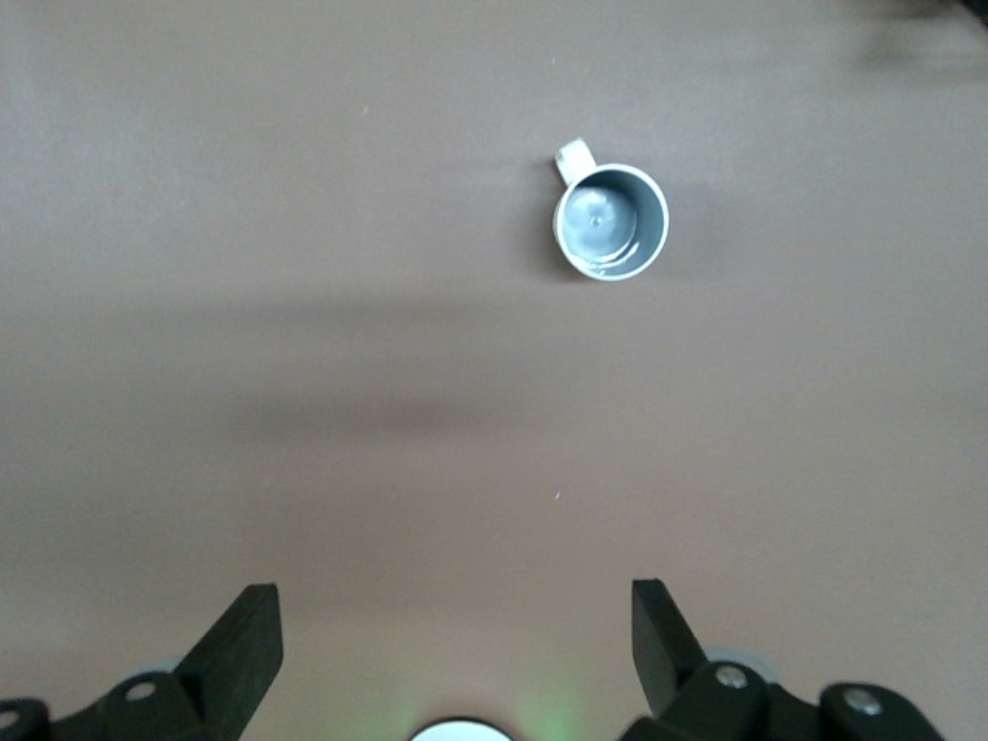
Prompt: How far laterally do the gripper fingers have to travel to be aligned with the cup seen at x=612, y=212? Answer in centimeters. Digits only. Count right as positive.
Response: 11

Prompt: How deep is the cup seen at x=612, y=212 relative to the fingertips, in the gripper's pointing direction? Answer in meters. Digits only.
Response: 0.37

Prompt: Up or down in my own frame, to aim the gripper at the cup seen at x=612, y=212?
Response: up

